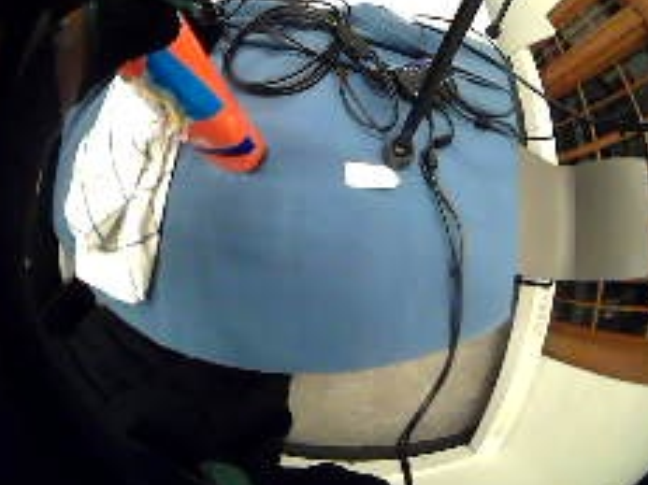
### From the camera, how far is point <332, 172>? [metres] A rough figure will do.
0.20 m.

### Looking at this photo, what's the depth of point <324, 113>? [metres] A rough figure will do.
0.20 m.

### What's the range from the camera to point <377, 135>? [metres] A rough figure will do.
0.20 m.

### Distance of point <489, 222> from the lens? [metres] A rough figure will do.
0.21 m.

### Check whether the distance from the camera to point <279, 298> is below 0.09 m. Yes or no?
No.

